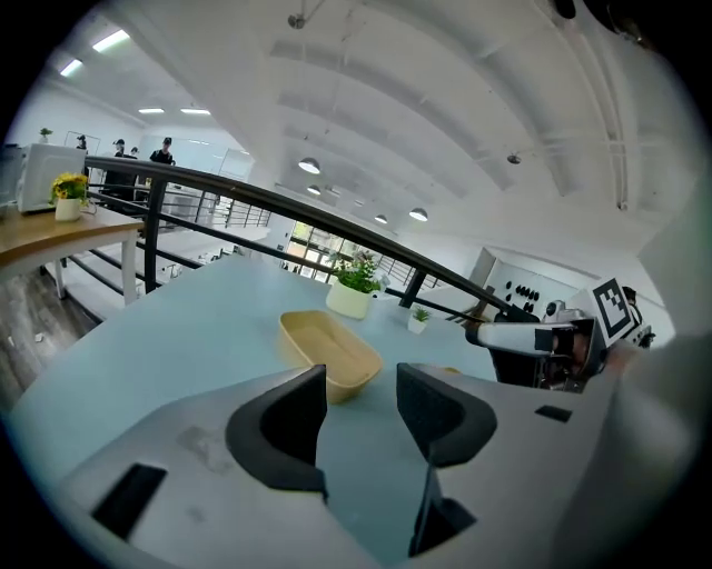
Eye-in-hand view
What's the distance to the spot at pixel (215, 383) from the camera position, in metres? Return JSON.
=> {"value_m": 0.14}
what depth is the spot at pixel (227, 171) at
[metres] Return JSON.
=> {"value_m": 3.37}
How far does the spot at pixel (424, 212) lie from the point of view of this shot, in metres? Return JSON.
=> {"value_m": 4.02}
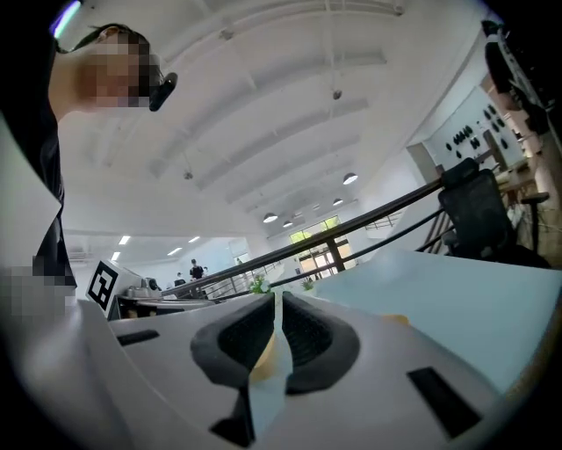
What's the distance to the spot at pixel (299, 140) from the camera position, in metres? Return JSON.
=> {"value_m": 3.30}
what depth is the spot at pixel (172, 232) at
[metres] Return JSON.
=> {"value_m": 2.53}
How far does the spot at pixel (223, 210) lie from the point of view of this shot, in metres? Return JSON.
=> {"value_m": 4.48}
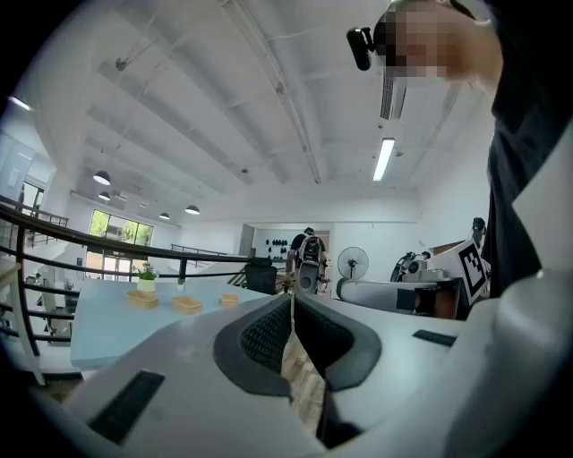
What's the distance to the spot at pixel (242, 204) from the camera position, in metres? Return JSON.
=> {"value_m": 4.76}
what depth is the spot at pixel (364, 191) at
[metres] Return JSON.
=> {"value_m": 3.45}
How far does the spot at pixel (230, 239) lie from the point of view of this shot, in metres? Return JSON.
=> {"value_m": 4.80}
